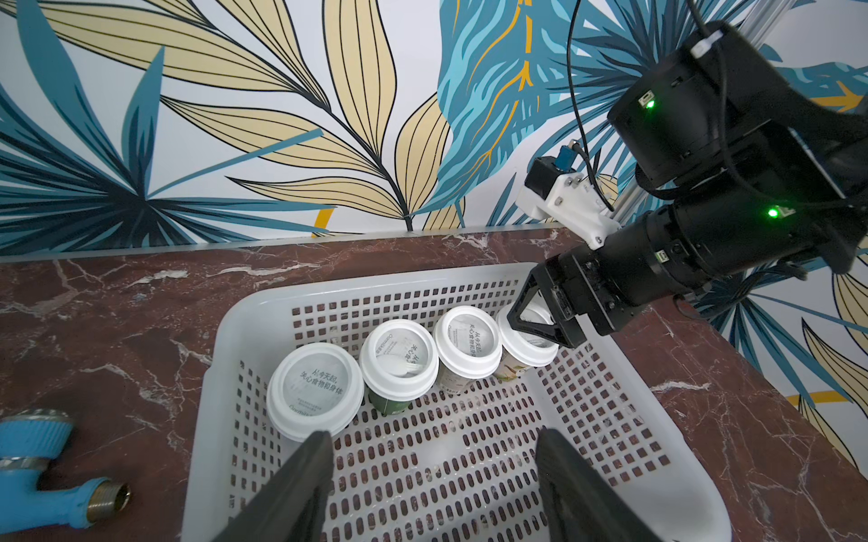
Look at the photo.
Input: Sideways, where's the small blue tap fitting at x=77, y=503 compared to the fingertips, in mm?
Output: Estimate: 244 mm left.
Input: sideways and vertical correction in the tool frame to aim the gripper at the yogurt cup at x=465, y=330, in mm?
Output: The gripper should go 34 mm right and 109 mm down.
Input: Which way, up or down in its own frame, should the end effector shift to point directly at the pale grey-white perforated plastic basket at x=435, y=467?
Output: You'd move down.
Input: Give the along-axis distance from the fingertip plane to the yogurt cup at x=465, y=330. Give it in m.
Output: Approx. 0.194 m.
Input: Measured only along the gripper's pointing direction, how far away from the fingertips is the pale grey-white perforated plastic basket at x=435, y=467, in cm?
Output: 11.8 cm.
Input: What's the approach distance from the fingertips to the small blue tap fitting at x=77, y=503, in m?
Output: 0.056 m.
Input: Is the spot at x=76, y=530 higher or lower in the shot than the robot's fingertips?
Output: In the shot, the spot at x=76, y=530 appears lower than the robot's fingertips.
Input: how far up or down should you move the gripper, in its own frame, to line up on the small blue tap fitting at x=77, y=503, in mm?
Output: Shift 140 mm down.
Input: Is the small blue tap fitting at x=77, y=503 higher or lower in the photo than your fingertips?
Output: The small blue tap fitting at x=77, y=503 is lower in the photo.
